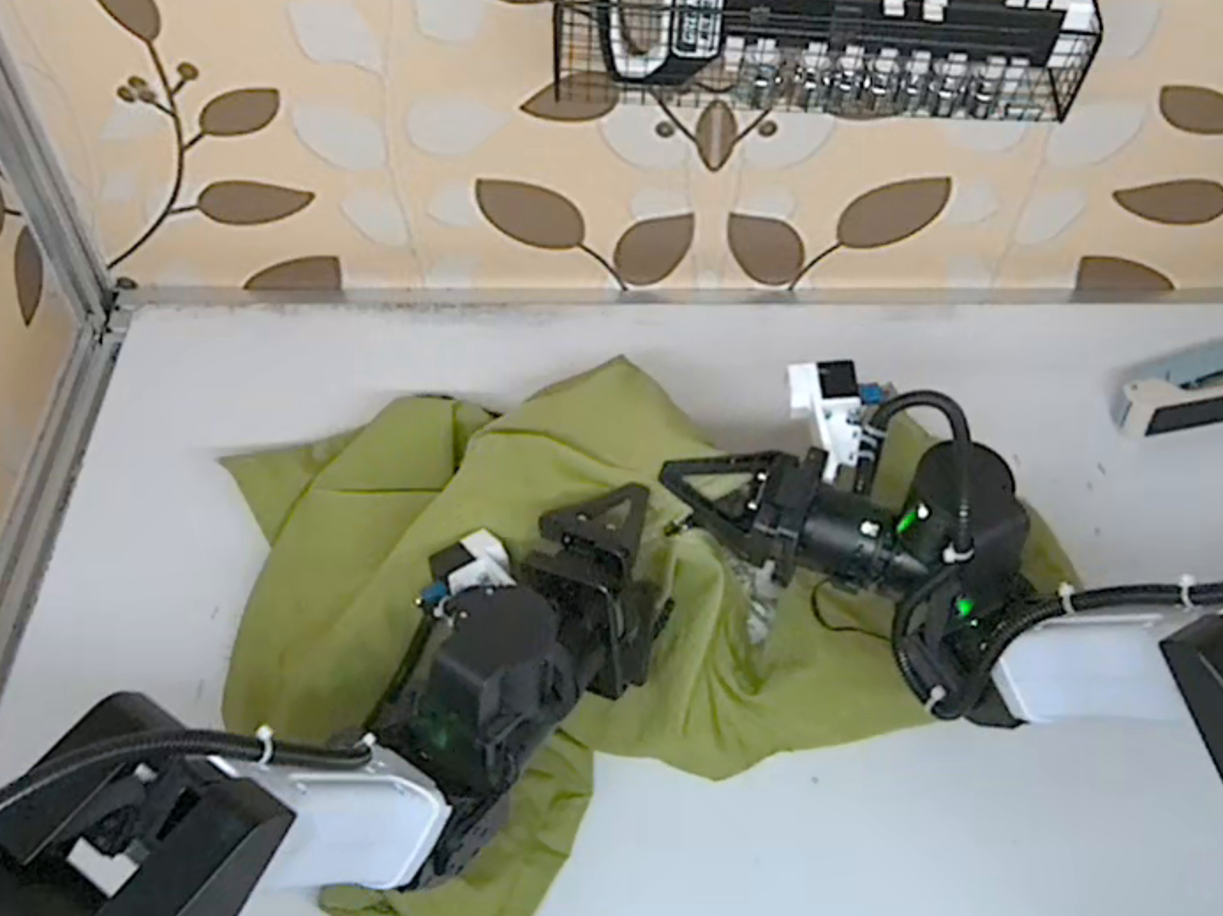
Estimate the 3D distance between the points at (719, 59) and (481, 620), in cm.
42.1
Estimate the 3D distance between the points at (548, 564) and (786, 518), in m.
0.149
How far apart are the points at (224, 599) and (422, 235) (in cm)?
39.3
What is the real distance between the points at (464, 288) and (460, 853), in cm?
67.7
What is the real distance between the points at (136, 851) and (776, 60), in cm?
62.7
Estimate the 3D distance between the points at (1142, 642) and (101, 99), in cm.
93.1
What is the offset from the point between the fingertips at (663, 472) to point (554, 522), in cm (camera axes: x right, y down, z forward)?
-7.0, 2.9, -4.7
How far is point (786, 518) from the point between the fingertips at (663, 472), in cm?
10.7
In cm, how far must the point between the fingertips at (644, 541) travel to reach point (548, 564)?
10.8
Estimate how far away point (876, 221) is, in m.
1.200
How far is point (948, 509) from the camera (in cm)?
73.0
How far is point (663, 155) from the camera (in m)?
1.142
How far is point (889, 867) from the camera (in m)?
0.907
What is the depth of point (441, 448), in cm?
103.5
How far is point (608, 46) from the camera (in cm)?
87.7
